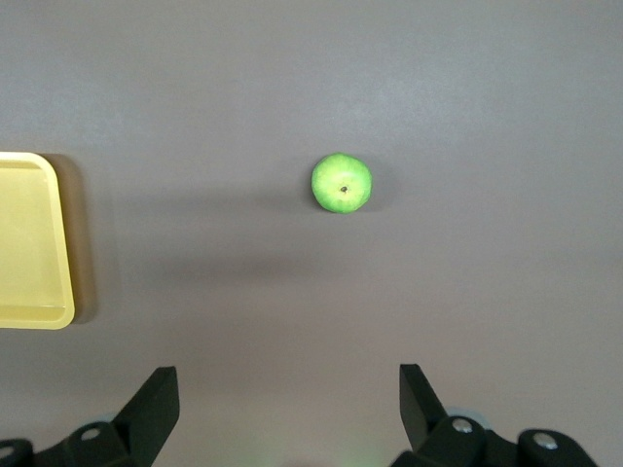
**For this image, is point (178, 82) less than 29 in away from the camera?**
yes

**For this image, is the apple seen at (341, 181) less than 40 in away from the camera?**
yes

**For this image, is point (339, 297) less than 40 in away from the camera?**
yes

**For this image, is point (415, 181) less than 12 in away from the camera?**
no

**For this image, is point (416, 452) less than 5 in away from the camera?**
yes

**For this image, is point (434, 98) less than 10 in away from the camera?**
no

